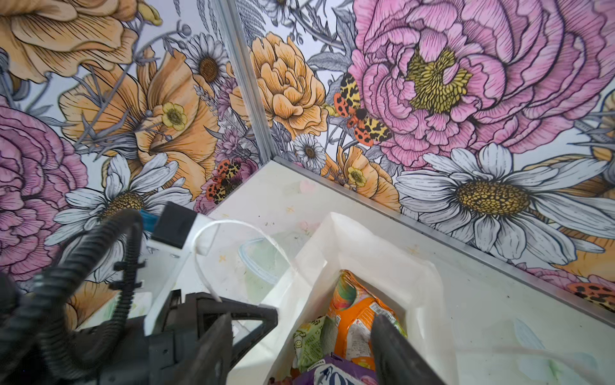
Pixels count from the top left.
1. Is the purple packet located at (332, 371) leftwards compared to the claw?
no
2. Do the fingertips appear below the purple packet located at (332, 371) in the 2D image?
no
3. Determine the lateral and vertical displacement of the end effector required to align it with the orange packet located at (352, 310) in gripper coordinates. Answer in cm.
right by 7.7 centimetres / down by 17.9 centimetres
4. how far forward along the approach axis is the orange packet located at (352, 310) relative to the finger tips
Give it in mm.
around 150 millimetres
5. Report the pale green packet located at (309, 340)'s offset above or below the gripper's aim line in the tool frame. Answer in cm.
down by 21.2 centimetres
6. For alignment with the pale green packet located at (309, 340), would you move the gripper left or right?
right
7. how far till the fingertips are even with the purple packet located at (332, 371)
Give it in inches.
around 3.1 inches
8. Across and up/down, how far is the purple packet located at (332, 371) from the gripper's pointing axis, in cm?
right by 3.8 centimetres / down by 18.4 centimetres
